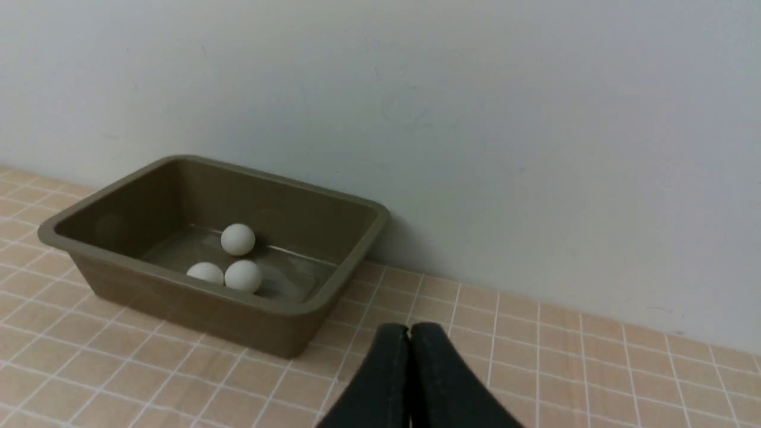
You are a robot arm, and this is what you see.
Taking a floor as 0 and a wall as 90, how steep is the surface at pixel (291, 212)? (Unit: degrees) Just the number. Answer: 81
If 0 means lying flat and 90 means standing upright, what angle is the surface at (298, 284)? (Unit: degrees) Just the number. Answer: 1
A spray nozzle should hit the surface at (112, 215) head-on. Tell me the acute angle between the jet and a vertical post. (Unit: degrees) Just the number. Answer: 80
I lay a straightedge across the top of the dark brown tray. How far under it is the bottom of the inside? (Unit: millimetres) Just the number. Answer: 89
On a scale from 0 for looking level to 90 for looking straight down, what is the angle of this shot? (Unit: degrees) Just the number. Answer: 30
